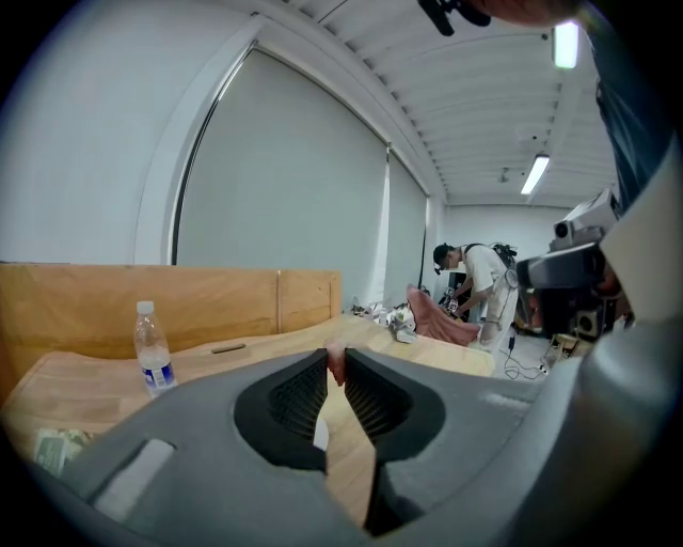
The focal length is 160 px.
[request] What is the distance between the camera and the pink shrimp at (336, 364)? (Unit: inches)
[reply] 4.0 inches.
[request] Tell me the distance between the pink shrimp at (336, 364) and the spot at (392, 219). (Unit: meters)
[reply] Estimated: 2.181 meters.
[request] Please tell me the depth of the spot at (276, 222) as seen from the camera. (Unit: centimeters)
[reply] That's 92.6 centimeters.
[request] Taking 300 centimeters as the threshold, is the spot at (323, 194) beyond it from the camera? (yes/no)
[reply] no
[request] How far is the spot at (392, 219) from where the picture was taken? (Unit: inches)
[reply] It's about 79.8 inches away.
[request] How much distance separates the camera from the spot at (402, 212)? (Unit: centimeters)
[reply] Its depth is about 226.1 centimeters.
